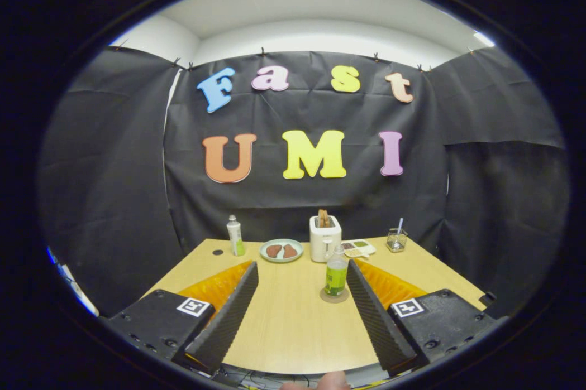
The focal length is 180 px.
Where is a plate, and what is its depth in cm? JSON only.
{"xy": [281, 250], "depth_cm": 76.5}
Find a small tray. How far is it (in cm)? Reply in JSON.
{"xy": [358, 247], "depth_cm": 76.4}
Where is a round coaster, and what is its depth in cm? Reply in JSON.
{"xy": [334, 295], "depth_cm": 45.3}
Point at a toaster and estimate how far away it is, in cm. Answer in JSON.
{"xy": [325, 238], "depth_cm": 65.8}
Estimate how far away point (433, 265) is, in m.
0.528
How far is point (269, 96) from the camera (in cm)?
84.6
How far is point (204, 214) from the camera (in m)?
0.903
